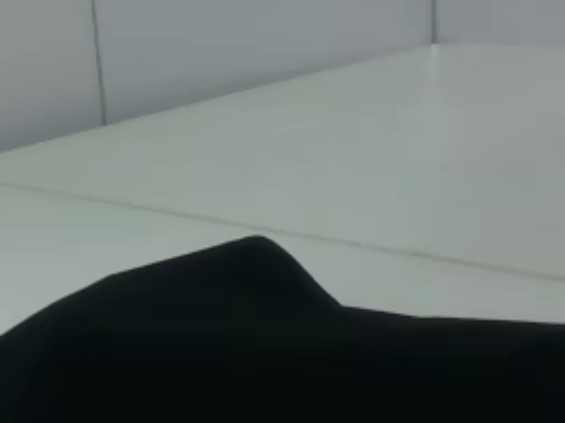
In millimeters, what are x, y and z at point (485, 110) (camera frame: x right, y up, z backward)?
(145, 73, -987)

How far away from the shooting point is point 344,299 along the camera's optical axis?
1.890 ft

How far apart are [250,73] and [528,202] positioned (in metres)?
0.496

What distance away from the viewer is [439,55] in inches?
49.74

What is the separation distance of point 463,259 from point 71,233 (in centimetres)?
22.4

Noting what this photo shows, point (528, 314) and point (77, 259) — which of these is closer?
point (528, 314)

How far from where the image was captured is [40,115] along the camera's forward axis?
1.033 metres

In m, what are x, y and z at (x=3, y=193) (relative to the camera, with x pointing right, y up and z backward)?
(-0.178, 0.011, -0.834)

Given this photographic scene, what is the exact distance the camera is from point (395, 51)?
4.260 ft

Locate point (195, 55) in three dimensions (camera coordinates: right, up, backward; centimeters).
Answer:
(-7.4, 13.3, -113.2)

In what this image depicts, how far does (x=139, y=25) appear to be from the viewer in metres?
1.085

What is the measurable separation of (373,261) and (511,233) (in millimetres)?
79

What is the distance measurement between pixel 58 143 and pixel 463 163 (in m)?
0.326

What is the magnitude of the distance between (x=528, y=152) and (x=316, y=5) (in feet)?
1.369

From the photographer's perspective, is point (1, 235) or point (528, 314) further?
point (1, 235)

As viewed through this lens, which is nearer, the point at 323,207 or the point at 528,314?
the point at 528,314

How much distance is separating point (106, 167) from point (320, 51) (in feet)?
1.267

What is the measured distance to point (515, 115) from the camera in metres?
0.960

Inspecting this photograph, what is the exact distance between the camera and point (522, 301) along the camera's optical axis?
56.2 cm

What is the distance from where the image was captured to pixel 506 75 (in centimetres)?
112.7

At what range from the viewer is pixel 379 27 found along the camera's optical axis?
4.191 feet
